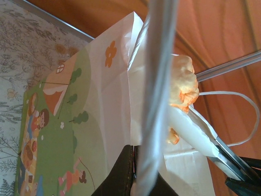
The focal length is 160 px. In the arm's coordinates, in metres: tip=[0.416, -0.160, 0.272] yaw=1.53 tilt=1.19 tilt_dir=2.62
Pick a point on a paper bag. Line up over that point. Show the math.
Paper bag: pixel (98, 102)
Spot straight below the gripper: (6, 172)
Error right in the picture ≈ 0.009 m
Error up in the picture ≈ 0.056 m
Picture right, in the arm's axes = (cos(yaw), sin(yaw)) = (cos(1.53), sin(1.53)) = (0.041, 0.999)
Picture up, in the arm's axes = (-sin(yaw), cos(yaw)) = (-0.999, 0.041)
Move = error right × picture right + error up × picture up = 0.009 × (0.041, 0.999) + 0.056 × (-0.999, 0.041) = (-0.056, 0.011) m
Goal = tip + move = (0.416, -0.160) + (-0.056, 0.011) = (0.360, -0.149) m
Distance to move = √((-0.056)² + 0.011²) = 0.057 m
Already lined up (within 0.02 m)? 0.057 ≥ 0.02, so no
